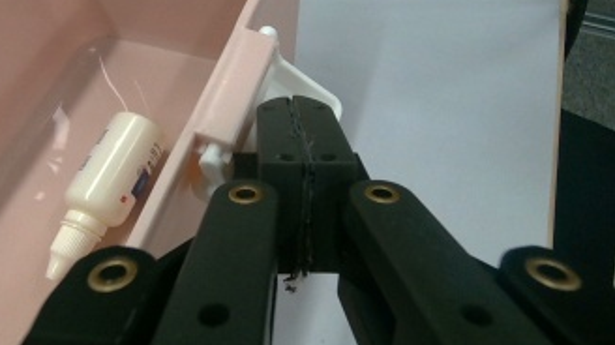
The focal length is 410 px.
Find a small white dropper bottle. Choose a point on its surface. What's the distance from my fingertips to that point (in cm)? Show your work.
Where the fingertips would meet: at (282, 121), depth ~ 10.8 cm
Small white dropper bottle: at (105, 186), depth ~ 18.8 cm
Forward = object depth - fingertip depth = 18.8 - 10.8 = 8.0 cm
Right of the fingertips ~ -7.8 cm
Down from the fingertips ~ 2.7 cm
Total distance = sqrt(forward**2 + right**2 + down**2) = sqrt(8.0**2 + (-7.8)**2 + 2.7**2) = 11.5 cm
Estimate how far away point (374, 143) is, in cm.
22.9
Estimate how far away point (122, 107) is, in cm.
24.5
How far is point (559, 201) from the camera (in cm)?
31.2
